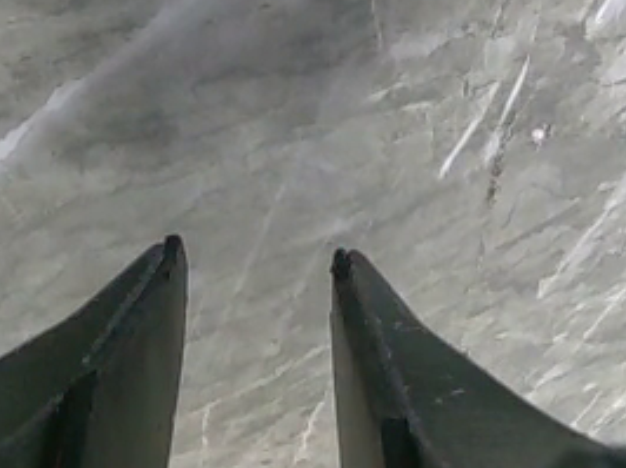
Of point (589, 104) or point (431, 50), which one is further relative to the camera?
point (589, 104)

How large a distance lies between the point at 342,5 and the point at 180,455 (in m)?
0.130

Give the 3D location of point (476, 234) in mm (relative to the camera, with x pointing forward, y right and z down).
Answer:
(210, 37, 0)

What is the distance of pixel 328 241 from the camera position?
19.3cm

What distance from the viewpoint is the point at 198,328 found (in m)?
0.199

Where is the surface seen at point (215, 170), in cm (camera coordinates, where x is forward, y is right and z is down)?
(16.8, -1.8, -1.2)

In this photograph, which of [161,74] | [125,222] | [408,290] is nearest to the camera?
[161,74]

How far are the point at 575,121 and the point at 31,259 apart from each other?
113 millimetres

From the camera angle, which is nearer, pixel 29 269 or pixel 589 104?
pixel 29 269

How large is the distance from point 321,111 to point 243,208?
0.025 metres

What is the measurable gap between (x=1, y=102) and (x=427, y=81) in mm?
76

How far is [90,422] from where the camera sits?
82 mm

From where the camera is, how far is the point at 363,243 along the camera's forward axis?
0.649 feet

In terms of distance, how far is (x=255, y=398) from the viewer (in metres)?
0.227

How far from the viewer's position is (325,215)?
187 millimetres

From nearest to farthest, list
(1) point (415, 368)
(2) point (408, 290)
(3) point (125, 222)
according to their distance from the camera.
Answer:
(1) point (415, 368)
(3) point (125, 222)
(2) point (408, 290)

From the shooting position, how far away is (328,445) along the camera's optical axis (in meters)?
0.256

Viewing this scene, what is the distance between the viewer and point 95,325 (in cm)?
10.7

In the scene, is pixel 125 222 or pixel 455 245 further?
pixel 455 245

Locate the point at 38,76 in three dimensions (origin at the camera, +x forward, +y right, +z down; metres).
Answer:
(0.140, -0.043, -0.024)

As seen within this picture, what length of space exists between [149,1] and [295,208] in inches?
2.28

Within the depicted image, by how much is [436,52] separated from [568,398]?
156 millimetres

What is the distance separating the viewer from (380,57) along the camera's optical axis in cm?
16.2
